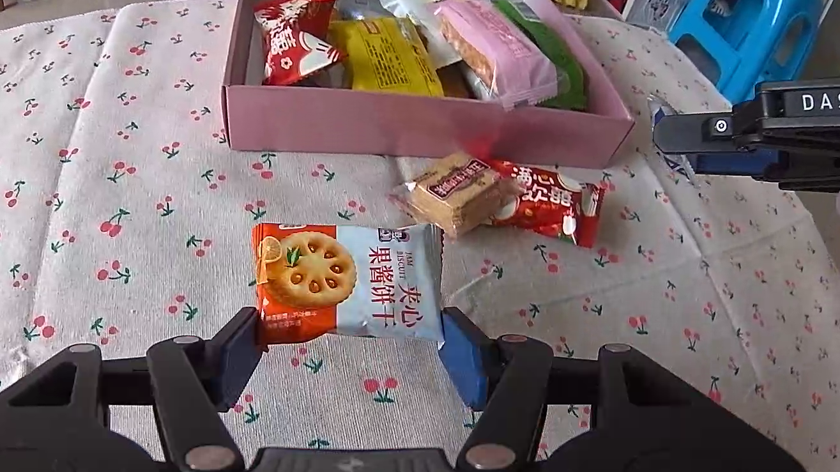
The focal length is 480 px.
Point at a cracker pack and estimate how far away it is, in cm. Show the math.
Position in the image: (456, 190)
Endpoints: (427, 168), (485, 222)
Span in the image = √((485 − 427)² + (222 − 168)²) = 79 px
Real span ≈ 4.0 cm
Distance = focal length × real span / span in the image = 480 × 4.0 / 79 = 24.3 cm
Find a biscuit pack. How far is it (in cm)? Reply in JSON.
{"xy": [347, 282], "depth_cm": 13.9}
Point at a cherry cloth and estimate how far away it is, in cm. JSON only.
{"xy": [34, 190], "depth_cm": 22.6}
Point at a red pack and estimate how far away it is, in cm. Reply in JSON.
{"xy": [552, 205], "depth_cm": 23.2}
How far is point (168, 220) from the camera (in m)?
0.226
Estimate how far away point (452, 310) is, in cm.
13.8
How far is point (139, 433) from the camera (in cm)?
16.1
